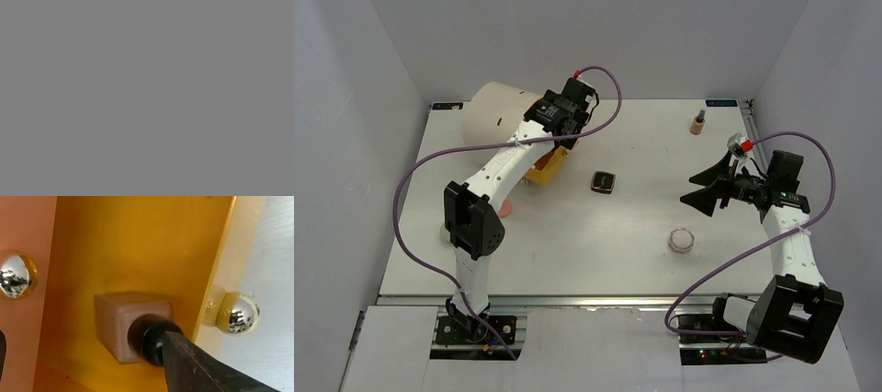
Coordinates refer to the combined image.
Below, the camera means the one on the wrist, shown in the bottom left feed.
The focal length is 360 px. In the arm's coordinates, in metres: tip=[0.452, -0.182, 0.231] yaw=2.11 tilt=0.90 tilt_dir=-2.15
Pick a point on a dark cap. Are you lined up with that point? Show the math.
Dark cap: at (150, 338)
Where the gripper would land if it went straight down: (132, 320)
Error right in the image: about 0.015 m
Error up in the image: about -0.006 m
Image right, in the arm's axes = (cos(yaw), sin(yaw)) = (cos(2.11), sin(2.11)) = (-0.513, 0.858)
Image up, in the arm's axes = (-sin(yaw), cos(yaw)) = (-0.858, -0.513)
Move = error right * image right + error up * image up = 0.015 * (-0.513, 0.858) + (-0.006) * (-0.858, -0.513) = (-0.003, 0.016) m
New position = tip + move = (0.452, -0.182) + (-0.003, 0.016) = (0.449, -0.166) m
Distance to move = sqrt((-0.003)^2 + 0.016^2) = 0.016 m
Lined up (within 0.02 m)? 0.016 < 0.02, so yes
